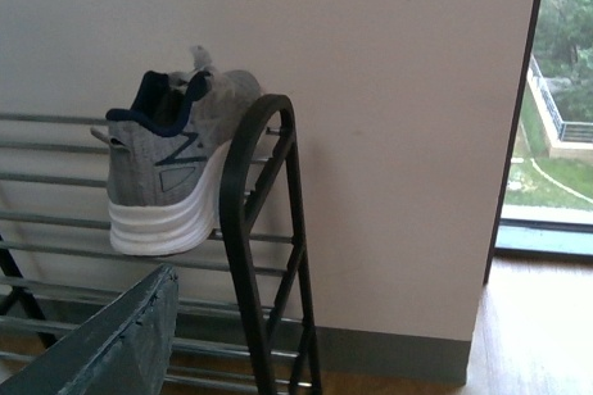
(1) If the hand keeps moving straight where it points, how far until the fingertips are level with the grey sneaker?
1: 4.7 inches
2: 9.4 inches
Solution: 2
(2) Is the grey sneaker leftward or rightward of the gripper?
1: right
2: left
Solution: 2
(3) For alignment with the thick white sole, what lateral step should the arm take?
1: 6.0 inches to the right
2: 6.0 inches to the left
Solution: 2
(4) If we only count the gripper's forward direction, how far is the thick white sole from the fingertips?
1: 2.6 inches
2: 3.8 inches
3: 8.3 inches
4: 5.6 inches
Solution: 3
